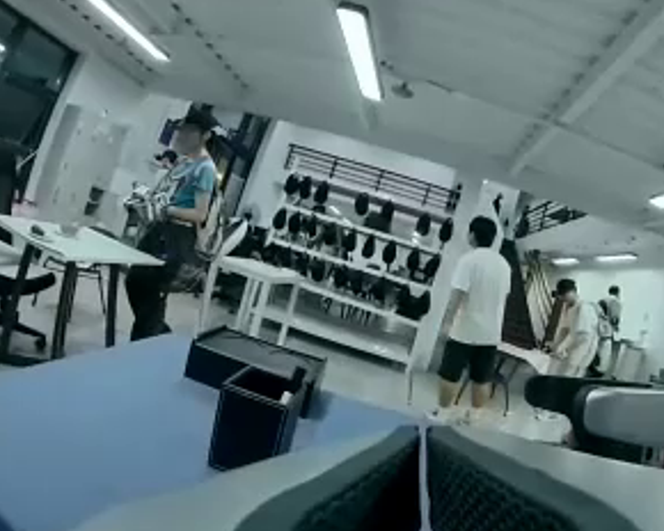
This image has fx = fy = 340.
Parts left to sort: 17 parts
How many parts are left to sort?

There are 17 parts left to sort.

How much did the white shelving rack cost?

The photo can't show what the rack cost, so I can't tell.

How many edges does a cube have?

Twelve edges

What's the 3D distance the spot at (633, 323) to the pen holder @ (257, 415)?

It comes to 5.69 m.

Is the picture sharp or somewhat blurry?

Somewhat blurry

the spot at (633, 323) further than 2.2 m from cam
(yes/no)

Yes.

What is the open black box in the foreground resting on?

A blue tabletop

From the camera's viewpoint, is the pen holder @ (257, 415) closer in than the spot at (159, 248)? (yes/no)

Yes.

